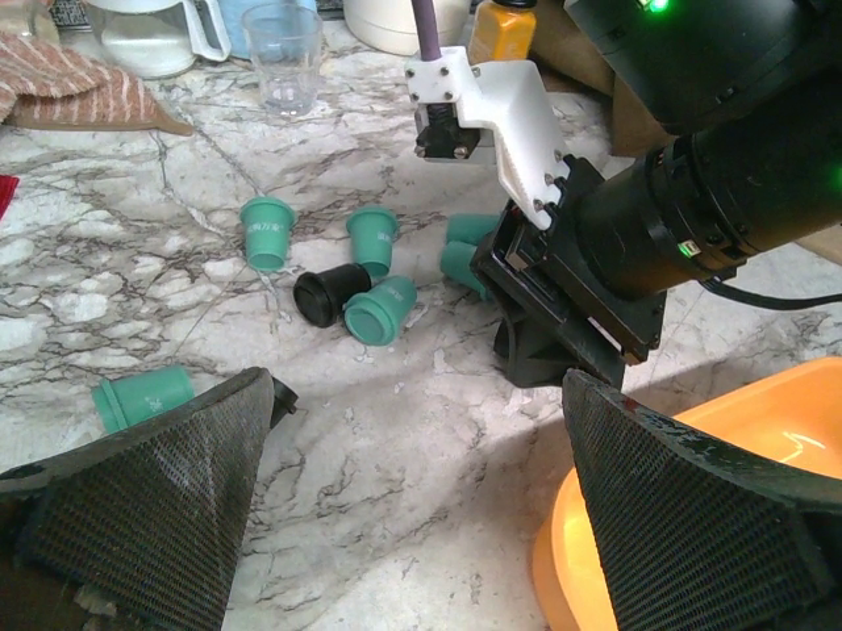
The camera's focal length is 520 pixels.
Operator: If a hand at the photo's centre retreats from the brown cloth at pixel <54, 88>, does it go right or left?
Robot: right
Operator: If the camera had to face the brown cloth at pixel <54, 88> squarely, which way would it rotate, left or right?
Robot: left
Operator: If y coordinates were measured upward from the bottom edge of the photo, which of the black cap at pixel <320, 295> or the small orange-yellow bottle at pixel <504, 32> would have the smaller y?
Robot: the black cap
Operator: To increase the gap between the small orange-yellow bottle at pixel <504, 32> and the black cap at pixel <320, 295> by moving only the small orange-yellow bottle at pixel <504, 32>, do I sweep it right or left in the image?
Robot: right
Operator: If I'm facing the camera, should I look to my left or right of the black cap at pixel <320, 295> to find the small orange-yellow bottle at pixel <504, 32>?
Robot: left
